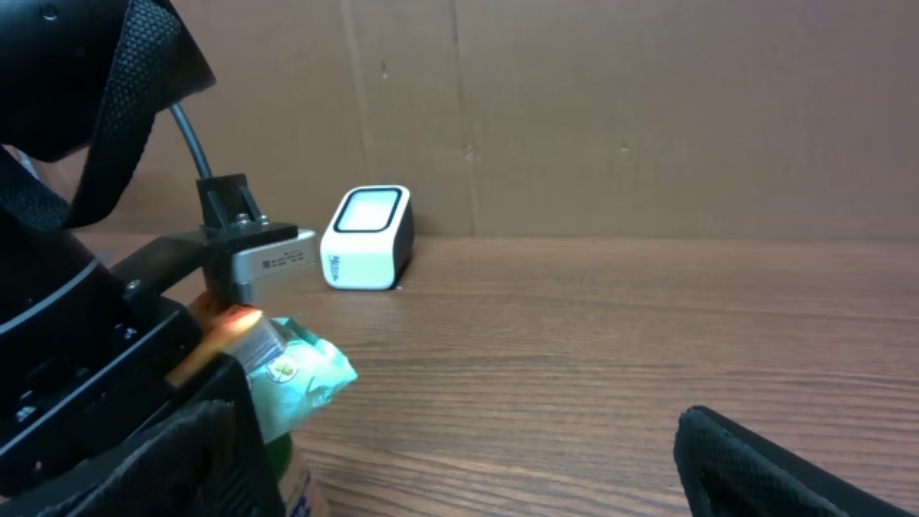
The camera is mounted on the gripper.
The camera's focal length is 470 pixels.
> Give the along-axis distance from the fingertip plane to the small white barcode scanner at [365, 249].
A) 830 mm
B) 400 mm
B) 400 mm
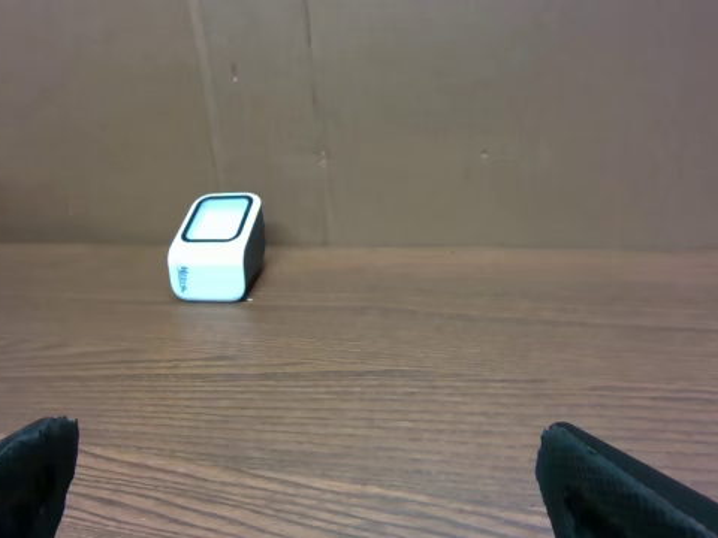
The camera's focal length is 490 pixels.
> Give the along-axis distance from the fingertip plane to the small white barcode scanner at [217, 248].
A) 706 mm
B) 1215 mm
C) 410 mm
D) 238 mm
C) 410 mm
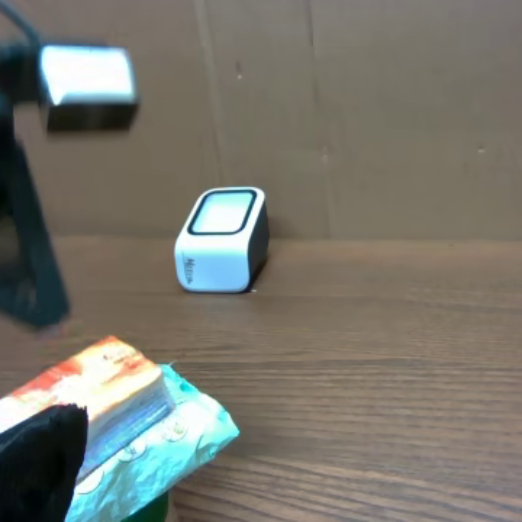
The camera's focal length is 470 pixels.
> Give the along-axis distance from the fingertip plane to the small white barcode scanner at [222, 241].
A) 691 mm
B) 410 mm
B) 410 mm
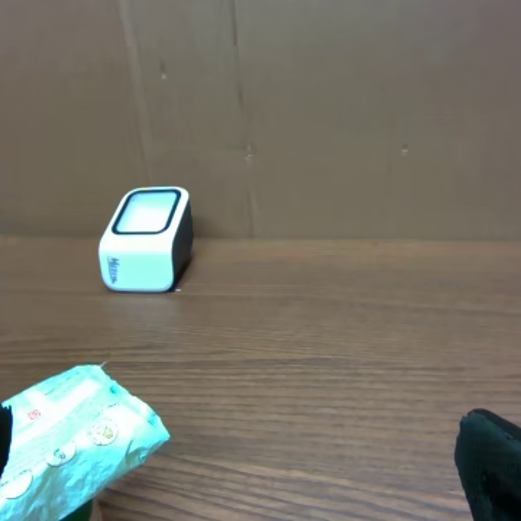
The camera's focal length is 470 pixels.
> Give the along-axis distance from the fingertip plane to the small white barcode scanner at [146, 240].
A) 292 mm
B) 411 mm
B) 411 mm
